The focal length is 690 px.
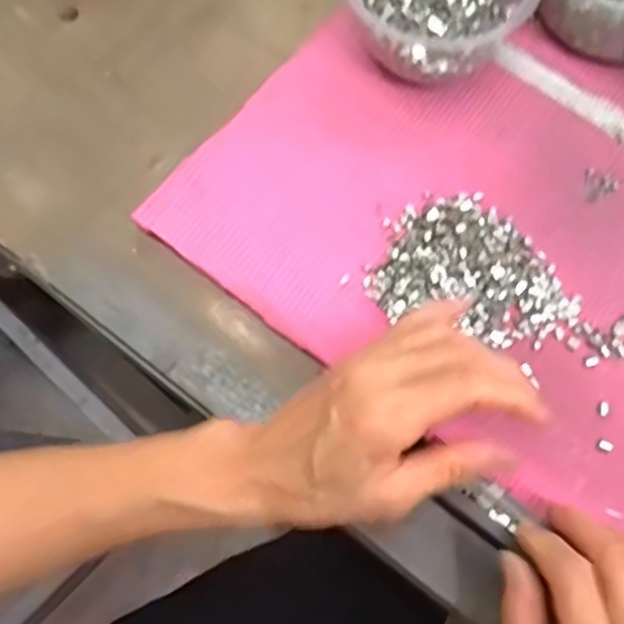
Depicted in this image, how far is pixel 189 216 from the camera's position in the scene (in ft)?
1.34

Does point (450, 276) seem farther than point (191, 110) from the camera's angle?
No

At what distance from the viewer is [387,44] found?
407 mm

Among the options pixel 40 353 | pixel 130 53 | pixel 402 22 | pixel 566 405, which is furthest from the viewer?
pixel 40 353

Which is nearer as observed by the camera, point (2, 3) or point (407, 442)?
point (407, 442)

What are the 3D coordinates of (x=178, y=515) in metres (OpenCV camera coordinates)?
(-0.061, 0.095, 0.318)

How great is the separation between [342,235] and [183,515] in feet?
0.59

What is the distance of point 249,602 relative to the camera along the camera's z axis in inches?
22.80

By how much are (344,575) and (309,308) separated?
0.32m

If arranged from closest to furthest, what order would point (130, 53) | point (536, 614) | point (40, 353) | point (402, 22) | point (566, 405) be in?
1. point (536, 614)
2. point (566, 405)
3. point (402, 22)
4. point (130, 53)
5. point (40, 353)

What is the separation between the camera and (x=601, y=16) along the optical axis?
400 millimetres

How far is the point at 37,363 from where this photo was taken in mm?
968

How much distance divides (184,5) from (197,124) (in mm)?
91

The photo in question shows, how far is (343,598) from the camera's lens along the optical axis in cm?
59.5

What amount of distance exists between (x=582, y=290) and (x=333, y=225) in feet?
0.49

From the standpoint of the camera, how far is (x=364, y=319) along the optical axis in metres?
0.39

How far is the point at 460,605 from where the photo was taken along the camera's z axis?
0.34 metres

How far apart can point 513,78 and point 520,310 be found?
0.15 m

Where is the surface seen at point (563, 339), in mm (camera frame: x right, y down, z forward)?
(141, 16, 375)

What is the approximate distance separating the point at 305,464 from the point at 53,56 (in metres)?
0.32

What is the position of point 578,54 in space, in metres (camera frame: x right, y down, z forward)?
(0.170, -0.162, 0.439)

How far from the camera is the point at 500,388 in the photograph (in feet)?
0.94
